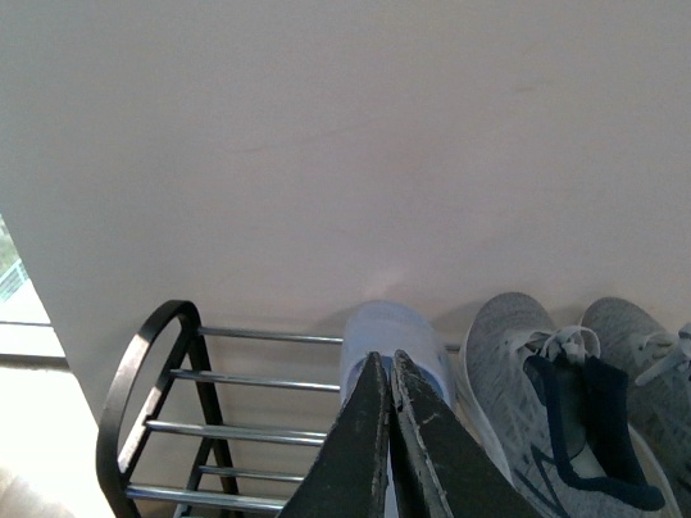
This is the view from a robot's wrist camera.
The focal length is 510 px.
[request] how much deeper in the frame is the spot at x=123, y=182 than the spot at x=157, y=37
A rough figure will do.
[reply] About 0.08 metres.
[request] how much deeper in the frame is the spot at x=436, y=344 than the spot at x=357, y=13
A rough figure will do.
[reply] About 0.09 metres.
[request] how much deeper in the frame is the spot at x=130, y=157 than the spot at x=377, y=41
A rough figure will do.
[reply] About 0.07 metres.
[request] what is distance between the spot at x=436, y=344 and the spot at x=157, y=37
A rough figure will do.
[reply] About 0.34 metres.
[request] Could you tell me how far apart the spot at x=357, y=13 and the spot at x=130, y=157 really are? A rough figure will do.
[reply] About 0.24 metres.
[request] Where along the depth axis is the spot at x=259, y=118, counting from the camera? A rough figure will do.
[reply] About 0.42 metres.
